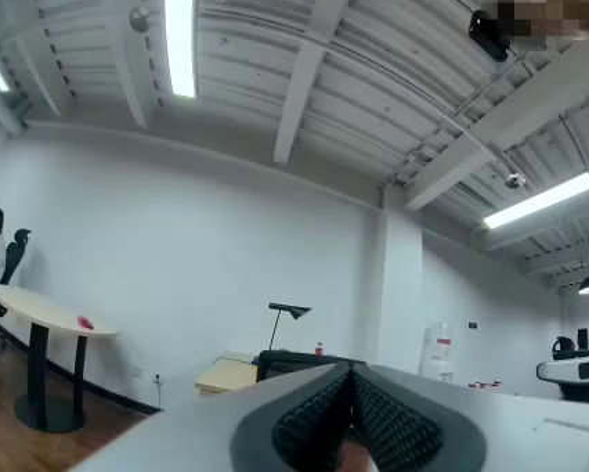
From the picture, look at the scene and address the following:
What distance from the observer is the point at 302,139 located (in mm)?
2436

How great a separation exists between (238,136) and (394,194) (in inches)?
82.40

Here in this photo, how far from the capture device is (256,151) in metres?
2.456

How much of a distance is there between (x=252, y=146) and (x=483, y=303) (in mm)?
4190

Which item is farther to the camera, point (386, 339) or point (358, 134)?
point (358, 134)

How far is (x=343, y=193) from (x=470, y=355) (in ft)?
10.101

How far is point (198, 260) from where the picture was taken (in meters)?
2.020

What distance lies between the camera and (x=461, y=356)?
2.026m

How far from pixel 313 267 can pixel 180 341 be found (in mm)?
1480

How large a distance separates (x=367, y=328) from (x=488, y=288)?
2612mm

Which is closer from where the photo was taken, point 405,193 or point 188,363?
point 188,363

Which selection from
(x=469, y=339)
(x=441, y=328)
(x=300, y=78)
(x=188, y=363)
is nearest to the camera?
(x=300, y=78)

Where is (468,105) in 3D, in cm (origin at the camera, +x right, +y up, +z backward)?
(147.6, 126.4, -131.3)

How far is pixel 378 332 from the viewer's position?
1795mm

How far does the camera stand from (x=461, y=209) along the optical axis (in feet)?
8.337

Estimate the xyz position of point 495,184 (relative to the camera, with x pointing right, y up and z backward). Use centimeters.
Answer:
(255.9, 77.2, -188.5)

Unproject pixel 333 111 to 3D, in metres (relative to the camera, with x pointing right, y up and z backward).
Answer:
(0.353, 1.303, -1.988)

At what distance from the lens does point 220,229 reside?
7.094 feet

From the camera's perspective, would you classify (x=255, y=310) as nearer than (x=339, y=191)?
Yes

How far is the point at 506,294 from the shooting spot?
2.537m

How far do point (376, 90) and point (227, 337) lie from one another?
8.717ft

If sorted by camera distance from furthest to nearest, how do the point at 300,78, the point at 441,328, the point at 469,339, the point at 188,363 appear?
the point at 469,339 > the point at 441,328 > the point at 188,363 > the point at 300,78

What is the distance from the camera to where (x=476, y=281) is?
2489 mm
